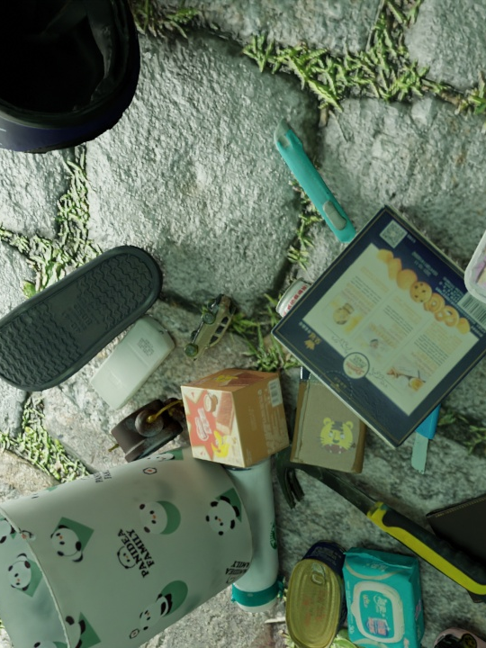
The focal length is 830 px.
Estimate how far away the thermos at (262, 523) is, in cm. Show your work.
Edges: (251, 466), (256, 611)
True size across the line of sight ≈ 18.7 cm
Size in pixels = √((256 − 251)² + (611 − 466)²) = 145 px
Distance from the camera = focal length × true size / size in pixels = 830 × 18.7 / 145 = 107.0 cm
